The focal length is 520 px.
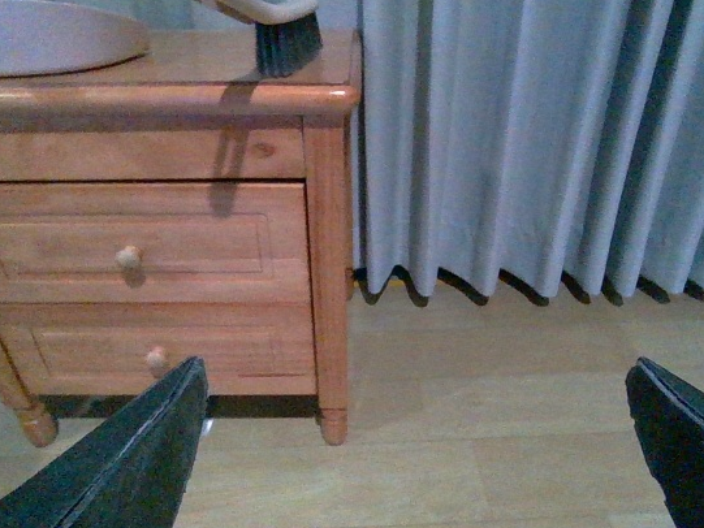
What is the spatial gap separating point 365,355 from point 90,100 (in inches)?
23.98

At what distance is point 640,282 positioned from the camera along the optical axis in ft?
3.605

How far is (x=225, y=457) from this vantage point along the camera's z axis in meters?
0.731

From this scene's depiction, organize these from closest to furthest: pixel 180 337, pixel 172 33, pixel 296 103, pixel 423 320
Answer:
pixel 296 103
pixel 180 337
pixel 172 33
pixel 423 320

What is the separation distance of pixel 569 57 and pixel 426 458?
631 mm

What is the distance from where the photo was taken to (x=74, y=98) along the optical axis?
47.1 cm

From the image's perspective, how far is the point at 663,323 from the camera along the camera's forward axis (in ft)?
3.189

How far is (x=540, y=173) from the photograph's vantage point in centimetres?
87.0

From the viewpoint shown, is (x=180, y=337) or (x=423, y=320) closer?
(x=180, y=337)

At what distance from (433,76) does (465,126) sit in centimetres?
11.0

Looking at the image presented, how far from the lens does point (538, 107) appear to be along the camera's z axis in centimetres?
82.0

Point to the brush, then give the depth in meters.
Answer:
(260, 21), 0.477 meters

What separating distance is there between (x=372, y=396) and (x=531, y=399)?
0.258 metres

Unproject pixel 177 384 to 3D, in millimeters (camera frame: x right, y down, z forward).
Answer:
(-30, 21, 91)

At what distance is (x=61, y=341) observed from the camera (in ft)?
2.064

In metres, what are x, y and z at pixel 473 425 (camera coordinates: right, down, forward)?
(0.184, 0.247, 0.782)

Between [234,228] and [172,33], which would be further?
[172,33]

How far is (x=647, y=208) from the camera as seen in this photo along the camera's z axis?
0.871 metres
